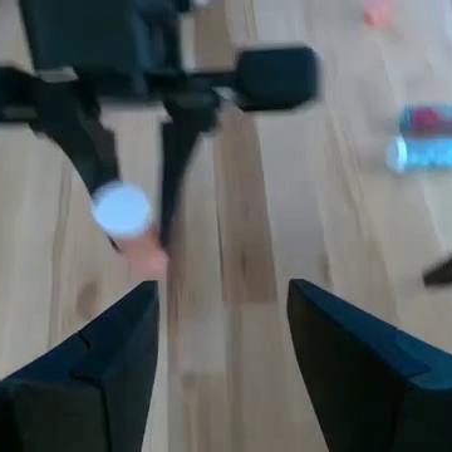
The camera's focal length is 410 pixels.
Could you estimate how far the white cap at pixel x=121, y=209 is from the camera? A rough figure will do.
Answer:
19cm.
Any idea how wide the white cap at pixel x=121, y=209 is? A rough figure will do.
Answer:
Maybe 3cm.
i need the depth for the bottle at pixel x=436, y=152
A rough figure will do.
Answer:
Roughly 35cm from the viewpoint.
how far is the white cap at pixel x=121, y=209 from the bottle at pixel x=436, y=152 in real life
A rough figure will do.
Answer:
30cm or so.
